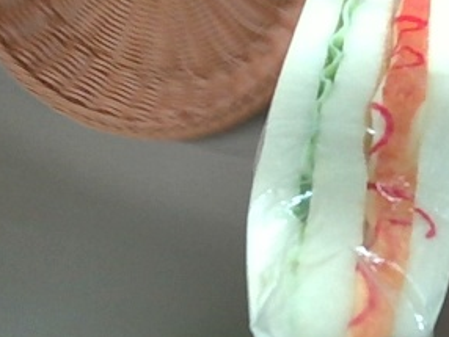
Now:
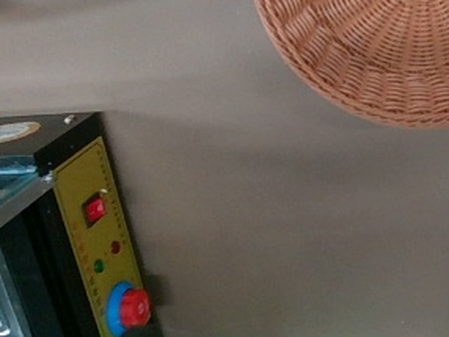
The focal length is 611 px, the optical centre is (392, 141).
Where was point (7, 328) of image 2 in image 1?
out of view
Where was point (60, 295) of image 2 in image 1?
out of view
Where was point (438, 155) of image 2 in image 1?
[140, 175]
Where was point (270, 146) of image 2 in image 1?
out of view
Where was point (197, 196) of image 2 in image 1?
out of view
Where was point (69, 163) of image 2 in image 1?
out of view
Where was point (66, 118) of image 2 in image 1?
out of view
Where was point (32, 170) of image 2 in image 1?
out of view
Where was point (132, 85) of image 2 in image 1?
out of view
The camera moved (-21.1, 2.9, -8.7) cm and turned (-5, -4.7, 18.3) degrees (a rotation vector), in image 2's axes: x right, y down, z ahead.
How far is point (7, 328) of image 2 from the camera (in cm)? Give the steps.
Same point in image 1: out of view, so can't triangulate
Depth ≈ 61.9 cm
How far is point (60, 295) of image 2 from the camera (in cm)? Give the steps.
Same point in image 1: out of view, so can't triangulate
Depth ≈ 57.7 cm
